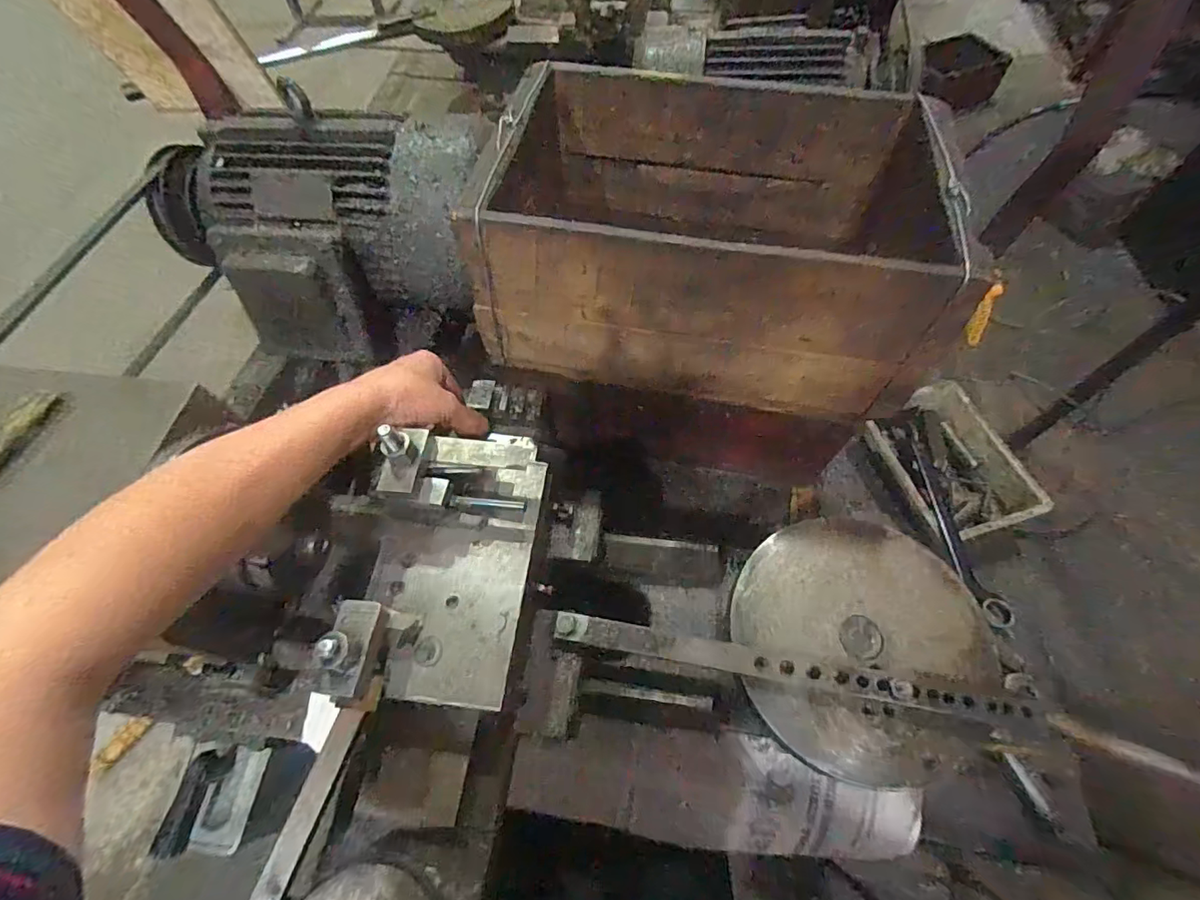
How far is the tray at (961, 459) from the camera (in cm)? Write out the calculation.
Endpoints: (913, 394), (1015, 527)
Real size ≈ 19.0 cm
Size in the image = √((1015 - 913)² + (527 - 394)²) = 168 px
Focal length ≈ 520 px
Distance from the camera = focal length × real size / size in the image = 520 × 19.0 / 168 = 58.8 cm
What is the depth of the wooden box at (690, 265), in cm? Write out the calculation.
Endpoints: (453, 227), (994, 276)
Real size ≈ 48.0 cm
Size in the image = √((994 - 453)² + (276 - 227)²) = 543 px
Distance from the camera = focal length × real size / size in the image = 520 × 48.0 / 543 = 46.0 cm
